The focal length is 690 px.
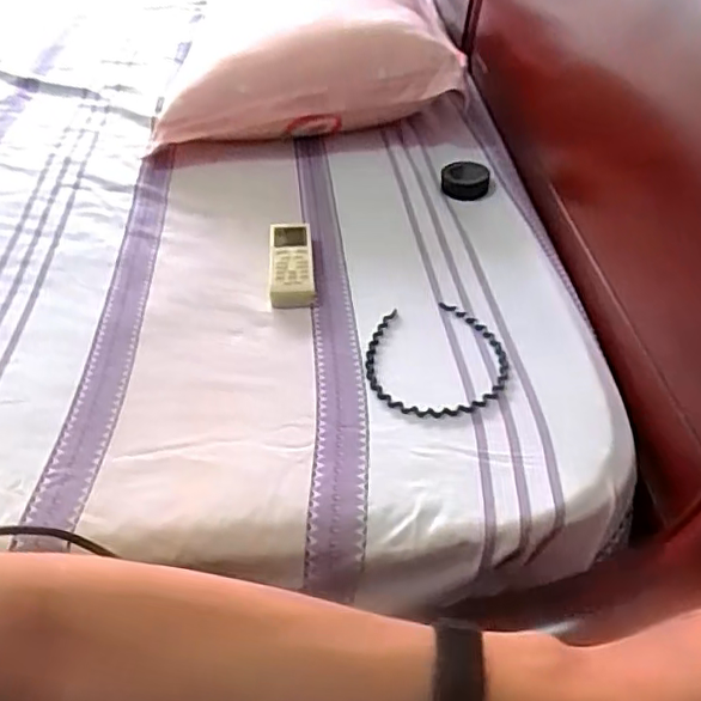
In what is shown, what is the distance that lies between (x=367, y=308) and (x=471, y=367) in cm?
48.9

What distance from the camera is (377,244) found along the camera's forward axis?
1.007 m

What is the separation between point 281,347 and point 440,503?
0.218m

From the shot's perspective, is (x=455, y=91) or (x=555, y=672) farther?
(x=455, y=91)

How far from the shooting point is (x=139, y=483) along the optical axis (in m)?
0.502

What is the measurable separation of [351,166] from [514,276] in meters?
0.277

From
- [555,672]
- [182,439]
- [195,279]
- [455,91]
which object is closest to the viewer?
[555,672]

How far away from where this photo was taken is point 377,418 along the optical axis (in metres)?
0.556

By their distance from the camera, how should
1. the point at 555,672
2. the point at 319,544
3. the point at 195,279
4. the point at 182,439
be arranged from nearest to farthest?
the point at 555,672
the point at 319,544
the point at 182,439
the point at 195,279

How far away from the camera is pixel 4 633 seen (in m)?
0.282

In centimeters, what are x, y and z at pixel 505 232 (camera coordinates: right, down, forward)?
(18.6, -14.1, 82.5)

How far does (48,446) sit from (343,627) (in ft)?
1.101

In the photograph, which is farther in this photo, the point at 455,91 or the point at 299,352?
the point at 455,91

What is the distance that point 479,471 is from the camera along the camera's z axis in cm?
50.5

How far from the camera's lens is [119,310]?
682 millimetres

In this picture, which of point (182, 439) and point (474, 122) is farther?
point (474, 122)

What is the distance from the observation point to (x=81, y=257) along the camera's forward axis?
75.2 centimetres

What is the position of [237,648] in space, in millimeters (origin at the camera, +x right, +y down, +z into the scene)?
(-49, 129, 298)

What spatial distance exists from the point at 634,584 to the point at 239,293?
1.404ft

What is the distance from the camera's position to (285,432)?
541 mm

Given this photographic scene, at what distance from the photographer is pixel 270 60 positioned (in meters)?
0.900

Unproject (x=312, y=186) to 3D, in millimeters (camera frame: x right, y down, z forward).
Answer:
(-48, -208, 872)

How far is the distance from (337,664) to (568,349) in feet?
2.065
